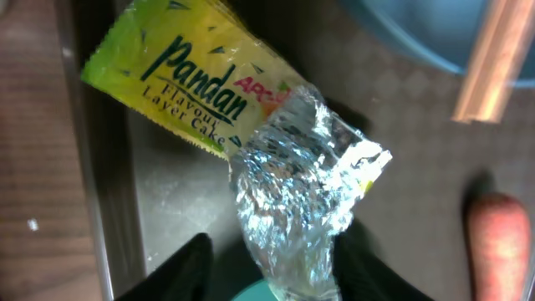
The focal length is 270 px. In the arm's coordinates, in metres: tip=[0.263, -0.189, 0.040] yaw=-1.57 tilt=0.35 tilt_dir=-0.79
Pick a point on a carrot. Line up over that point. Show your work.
Carrot: at (498, 220)
Where the gripper would land: (244, 198)
Error right in the image ≈ 0.140 m
Error up in the image ≈ -0.016 m
Image right, in the arm's axes = (cos(yaw), sin(yaw)) = (cos(-1.57), sin(-1.57)) = (0.001, -1.000)
Image up, in the arm's axes = (-sin(yaw), cos(yaw)) = (1.000, 0.001)
Move = error right × image right + error up × image up = 0.140 × (0.001, -1.000) + (-0.016) × (1.000, 0.001) = (-0.016, -0.140) m
Goal = tip + move = (0.263, -0.189) + (-0.016, -0.140) = (0.247, -0.329) m
Distance to move = √((-0.016)² + (-0.140)²) = 0.141 m
Already lined up (within 0.02 m)? 0.141 ≥ 0.02, so no
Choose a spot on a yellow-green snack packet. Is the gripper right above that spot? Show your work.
Yellow-green snack packet: at (179, 62)
Where the gripper would land: (244, 198)
Error right in the image ≈ -0.028 m
Error up in the image ≈ 0.063 m
Image right, in the arm's axes = (cos(yaw), sin(yaw)) = (cos(-1.57), sin(-1.57)) = (0.001, -1.000)
Image up, in the arm's axes = (-sin(yaw), cos(yaw)) = (1.000, 0.001)
Move = error right × image right + error up × image up = -0.028 × (0.001, -1.000) + 0.063 × (1.000, 0.001) = (0.063, 0.028) m
Goal = tip + move = (0.263, -0.189) + (0.063, 0.028) = (0.326, -0.161) m
Distance to move = √(0.063² + 0.028²) = 0.069 m
Lined up (within 0.02 m)? 0.069 ≥ 0.02, so no
